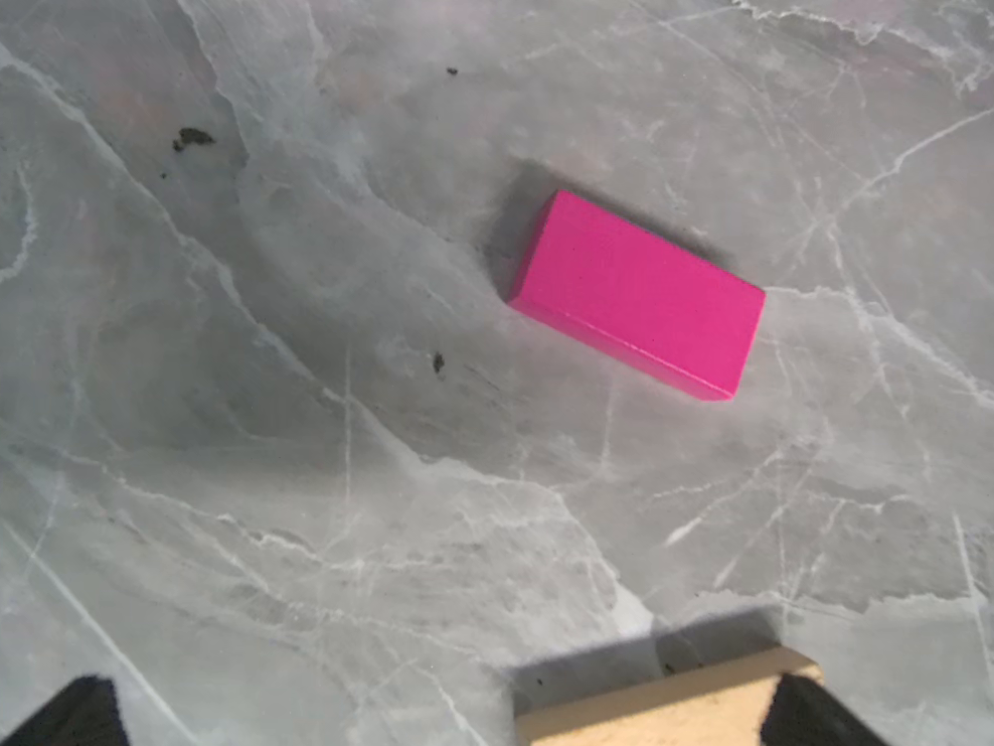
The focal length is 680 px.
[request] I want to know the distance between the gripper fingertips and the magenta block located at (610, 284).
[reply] 10.2 cm
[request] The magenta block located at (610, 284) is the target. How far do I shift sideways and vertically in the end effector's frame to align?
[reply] right by 3.7 cm, up by 2.1 cm
